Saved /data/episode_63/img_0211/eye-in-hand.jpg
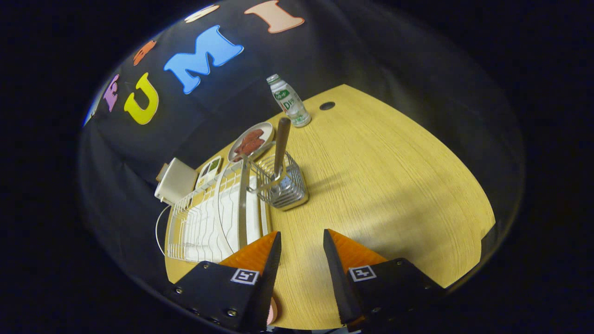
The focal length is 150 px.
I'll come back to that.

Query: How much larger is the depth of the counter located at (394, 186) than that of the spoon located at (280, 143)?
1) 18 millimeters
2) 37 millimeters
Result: 2)
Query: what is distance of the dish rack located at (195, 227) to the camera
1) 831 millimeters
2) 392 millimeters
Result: 2)
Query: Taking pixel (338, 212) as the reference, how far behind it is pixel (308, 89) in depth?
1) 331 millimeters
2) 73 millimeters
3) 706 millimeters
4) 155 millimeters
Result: 1)
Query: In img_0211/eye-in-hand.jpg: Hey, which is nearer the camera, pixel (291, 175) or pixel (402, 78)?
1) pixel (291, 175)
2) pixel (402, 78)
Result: 1)
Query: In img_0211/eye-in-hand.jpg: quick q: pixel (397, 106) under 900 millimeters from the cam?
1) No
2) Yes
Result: 2)
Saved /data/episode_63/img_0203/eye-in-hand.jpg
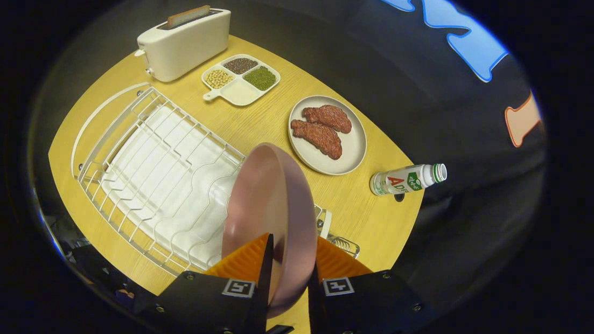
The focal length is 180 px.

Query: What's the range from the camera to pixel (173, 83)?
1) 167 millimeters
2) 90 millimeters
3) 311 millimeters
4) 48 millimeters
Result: 3)
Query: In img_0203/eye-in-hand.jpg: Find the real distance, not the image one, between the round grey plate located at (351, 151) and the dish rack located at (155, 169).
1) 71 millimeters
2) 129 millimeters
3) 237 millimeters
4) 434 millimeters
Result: 4)
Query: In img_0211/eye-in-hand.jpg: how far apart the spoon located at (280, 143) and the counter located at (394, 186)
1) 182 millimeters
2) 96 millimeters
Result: 1)
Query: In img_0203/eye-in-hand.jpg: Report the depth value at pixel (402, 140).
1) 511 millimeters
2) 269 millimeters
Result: 1)
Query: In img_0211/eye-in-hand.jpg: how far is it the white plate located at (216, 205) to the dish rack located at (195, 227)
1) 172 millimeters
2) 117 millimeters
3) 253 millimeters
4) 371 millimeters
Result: 4)
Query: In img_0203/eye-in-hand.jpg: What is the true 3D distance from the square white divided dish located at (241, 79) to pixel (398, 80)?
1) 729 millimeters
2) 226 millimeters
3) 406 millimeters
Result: 3)
